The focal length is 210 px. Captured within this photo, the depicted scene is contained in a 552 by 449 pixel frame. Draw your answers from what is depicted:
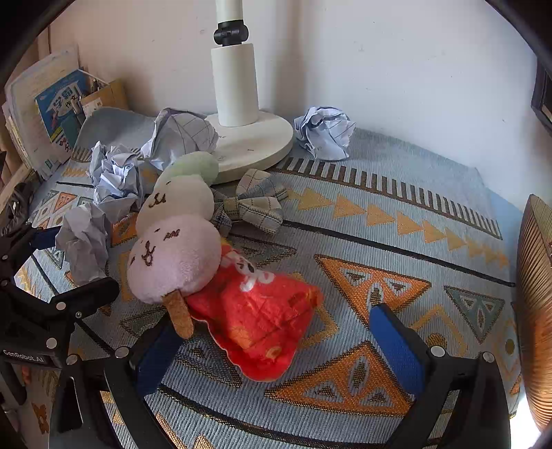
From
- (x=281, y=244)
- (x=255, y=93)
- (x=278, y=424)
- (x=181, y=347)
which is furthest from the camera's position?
(x=255, y=93)

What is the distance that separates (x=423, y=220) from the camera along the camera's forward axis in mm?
131

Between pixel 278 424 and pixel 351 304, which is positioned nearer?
pixel 278 424

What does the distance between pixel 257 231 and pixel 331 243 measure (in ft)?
0.146

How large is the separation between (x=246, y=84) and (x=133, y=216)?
15.6cm

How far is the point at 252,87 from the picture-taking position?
0.169 meters

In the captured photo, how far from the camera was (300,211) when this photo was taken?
5.40 inches

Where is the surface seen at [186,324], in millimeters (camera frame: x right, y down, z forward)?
(-36, 33, 75)

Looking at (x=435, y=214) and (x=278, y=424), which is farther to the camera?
(x=435, y=214)

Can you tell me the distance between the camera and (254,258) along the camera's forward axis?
118 millimetres

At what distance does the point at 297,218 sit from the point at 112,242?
0.460 feet

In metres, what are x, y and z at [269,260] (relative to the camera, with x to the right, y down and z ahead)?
(-0.004, 0.010, 0.117)

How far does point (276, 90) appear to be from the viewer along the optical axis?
218 millimetres

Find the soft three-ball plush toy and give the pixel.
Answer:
(173,238)

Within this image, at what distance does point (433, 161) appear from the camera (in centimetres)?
18.3

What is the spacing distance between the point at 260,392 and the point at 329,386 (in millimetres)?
31

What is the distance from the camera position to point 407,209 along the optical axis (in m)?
0.137

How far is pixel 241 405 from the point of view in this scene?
0.073 m
